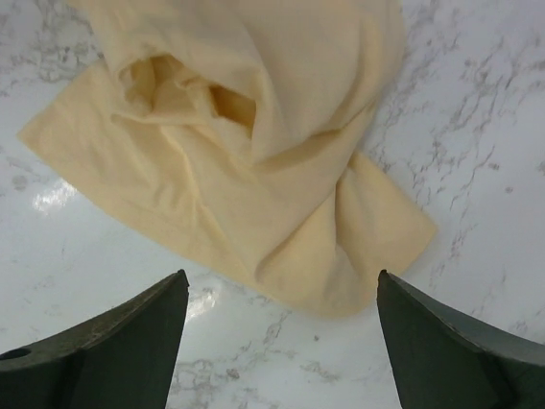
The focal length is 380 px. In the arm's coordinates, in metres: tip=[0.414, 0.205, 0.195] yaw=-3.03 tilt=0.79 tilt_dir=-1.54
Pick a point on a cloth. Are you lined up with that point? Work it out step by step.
Cloth: at (252, 133)
Going straight down, the gripper lands at: (267, 244)
Offset right in the image ≈ -0.010 m
Offset up in the image ≈ 0.078 m
Image right, in the arm's axes = (cos(yaw), sin(yaw)) = (cos(-3.03), sin(-3.03)) = (-0.994, -0.111)
Image up, in the arm's axes = (-sin(yaw), cos(yaw)) = (0.111, -0.994)
Move = offset right × image right + offset up × image up = -0.010 × (-0.994, -0.111) + 0.078 × (0.111, -0.994) = (0.019, -0.076) m
Goal = tip + move = (0.414, 0.205) + (0.019, -0.076) = (0.433, 0.129) m
Length of the move = √(0.019² + (-0.076)²) = 0.078 m
Lined up (within 0.02 m)? 0.078 ≥ 0.02, so no
